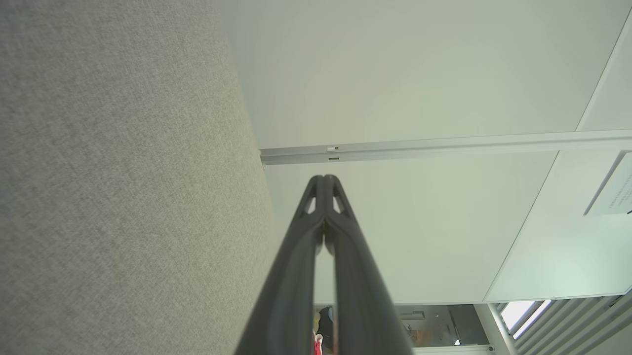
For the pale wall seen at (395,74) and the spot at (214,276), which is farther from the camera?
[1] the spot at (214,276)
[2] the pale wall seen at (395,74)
2
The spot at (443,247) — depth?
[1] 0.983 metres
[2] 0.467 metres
1
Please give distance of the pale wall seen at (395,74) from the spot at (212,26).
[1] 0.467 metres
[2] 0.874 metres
1
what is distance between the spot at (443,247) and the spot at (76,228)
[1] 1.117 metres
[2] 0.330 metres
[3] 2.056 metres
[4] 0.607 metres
1
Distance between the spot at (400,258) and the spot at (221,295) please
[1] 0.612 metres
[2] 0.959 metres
2
